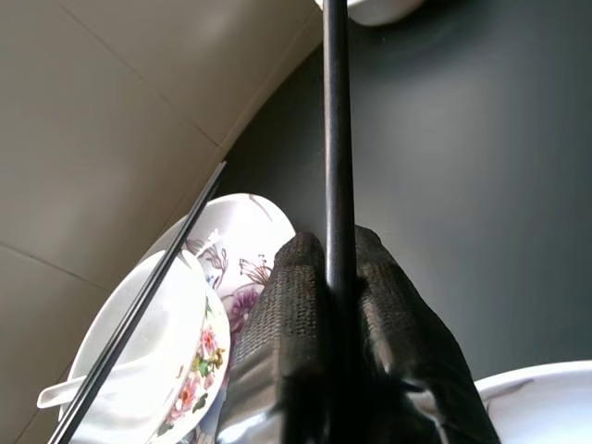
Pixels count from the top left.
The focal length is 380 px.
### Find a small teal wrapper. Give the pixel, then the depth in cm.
Not found

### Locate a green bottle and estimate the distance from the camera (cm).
Green bottle not found

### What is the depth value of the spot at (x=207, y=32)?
Roughly 39.3 cm

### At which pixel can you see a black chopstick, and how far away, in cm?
(x=335, y=140), 8.1 cm

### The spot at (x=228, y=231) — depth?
Roughly 26.5 cm

